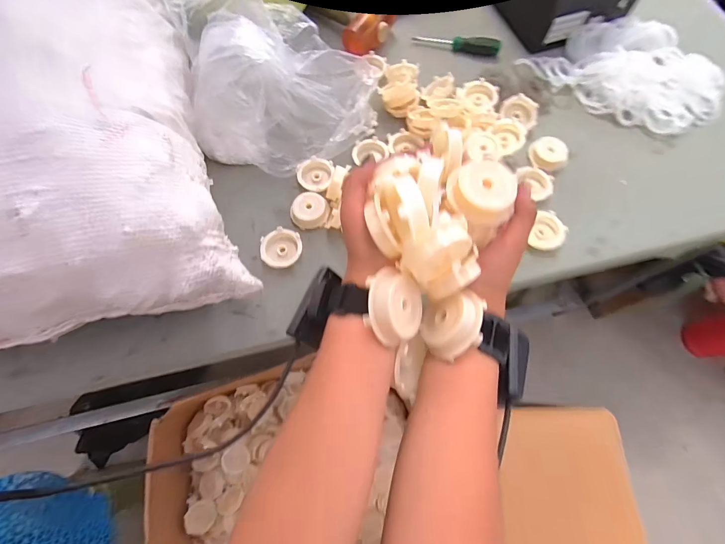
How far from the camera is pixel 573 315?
1238mm

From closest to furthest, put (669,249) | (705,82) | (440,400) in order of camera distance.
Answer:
(440,400), (669,249), (705,82)

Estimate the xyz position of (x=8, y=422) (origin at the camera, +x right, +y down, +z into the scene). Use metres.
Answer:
(-1.133, 0.483, 1.118)

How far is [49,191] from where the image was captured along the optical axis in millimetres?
311

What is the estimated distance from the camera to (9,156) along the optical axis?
300mm

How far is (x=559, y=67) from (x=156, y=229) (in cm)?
67.8

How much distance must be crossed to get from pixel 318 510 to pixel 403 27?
2.475 feet

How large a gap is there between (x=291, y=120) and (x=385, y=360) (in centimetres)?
45.4

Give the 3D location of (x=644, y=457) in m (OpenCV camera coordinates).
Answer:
(0.845, 0.555, 1.045)

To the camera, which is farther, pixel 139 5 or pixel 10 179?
pixel 139 5

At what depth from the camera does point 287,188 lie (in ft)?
1.805

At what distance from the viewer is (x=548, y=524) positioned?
58.6cm

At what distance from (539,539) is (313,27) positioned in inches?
35.73

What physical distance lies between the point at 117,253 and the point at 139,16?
1.046 ft

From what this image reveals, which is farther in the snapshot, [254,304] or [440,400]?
[254,304]

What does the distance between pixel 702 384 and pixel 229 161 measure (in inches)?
52.91

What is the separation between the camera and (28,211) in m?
0.300

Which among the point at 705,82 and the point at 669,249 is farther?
the point at 705,82

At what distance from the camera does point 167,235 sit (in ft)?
1.175

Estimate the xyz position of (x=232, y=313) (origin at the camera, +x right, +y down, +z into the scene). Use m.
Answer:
(-0.180, 0.058, 0.485)

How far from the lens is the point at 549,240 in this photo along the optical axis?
507 millimetres

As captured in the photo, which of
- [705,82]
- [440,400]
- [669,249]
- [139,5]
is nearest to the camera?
[440,400]

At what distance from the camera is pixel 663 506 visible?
0.982 meters
